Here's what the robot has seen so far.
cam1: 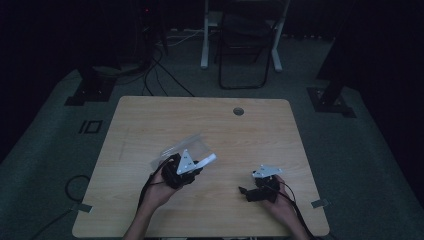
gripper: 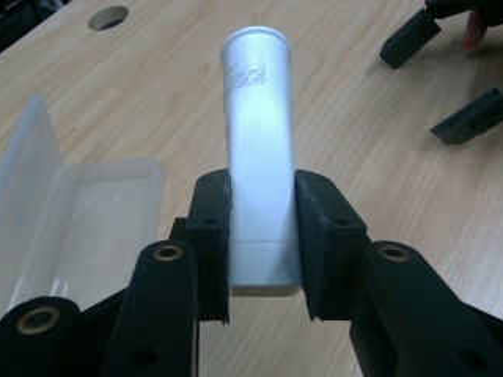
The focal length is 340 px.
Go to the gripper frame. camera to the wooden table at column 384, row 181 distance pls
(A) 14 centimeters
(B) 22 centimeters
(B)
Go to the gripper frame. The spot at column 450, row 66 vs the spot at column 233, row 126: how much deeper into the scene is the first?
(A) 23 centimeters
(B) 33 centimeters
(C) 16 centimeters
(C)
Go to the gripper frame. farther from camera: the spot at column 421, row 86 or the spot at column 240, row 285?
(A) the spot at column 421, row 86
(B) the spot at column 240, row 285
(A)
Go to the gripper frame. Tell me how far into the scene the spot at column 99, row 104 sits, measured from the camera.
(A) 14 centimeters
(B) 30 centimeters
(B)
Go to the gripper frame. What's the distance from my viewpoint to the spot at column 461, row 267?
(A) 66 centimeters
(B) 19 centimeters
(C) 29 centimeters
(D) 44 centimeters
(B)
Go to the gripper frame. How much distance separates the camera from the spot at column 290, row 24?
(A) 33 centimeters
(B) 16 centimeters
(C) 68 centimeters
(A)
